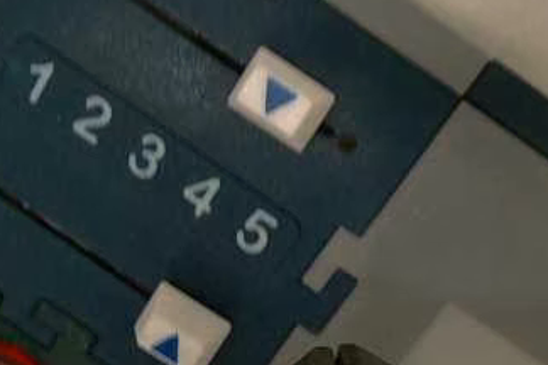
Question: If the two vertical halves of the frame changed places, would the twin white slider seen at (x=166, y=332) be found to the left of the centre line?
Answer: no

Question: Which side of the photo is the twin white slider seen at (x=166, y=332) on, left or right?
Answer: left

